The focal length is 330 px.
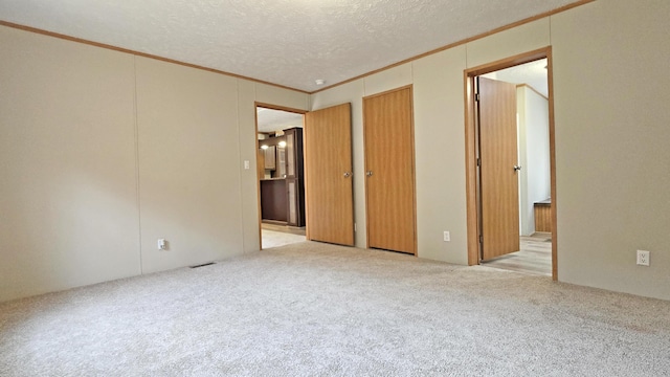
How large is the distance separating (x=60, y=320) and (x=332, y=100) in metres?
4.02

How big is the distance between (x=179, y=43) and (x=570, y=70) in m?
3.65

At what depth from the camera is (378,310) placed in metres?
2.31

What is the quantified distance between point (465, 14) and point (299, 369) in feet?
9.99

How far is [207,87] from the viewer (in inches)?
161

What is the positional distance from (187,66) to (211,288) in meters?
2.63

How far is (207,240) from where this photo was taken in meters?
4.05

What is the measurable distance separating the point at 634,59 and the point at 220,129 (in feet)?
13.6

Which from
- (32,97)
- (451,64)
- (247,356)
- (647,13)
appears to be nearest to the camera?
(247,356)

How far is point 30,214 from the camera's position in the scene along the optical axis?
114 inches

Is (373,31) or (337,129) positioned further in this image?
(337,129)

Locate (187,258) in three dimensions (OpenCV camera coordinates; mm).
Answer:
(-1737, 822, 3873)

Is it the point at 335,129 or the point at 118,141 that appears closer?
the point at 118,141

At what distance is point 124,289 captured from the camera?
299 cm

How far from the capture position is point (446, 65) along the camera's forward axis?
3.65 m

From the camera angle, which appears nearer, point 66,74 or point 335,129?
point 66,74

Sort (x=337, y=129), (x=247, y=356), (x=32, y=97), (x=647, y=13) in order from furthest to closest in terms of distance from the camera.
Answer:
(x=337, y=129), (x=32, y=97), (x=647, y=13), (x=247, y=356)

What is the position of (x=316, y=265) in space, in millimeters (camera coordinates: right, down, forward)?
(-206, 864, 3684)

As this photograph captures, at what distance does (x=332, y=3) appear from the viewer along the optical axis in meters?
2.64

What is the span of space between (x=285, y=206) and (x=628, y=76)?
20.4ft

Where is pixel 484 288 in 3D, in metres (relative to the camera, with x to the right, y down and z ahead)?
(1.25, 0.84, 2.75)

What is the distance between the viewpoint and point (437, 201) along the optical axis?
3787mm

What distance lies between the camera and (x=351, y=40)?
11.0 feet
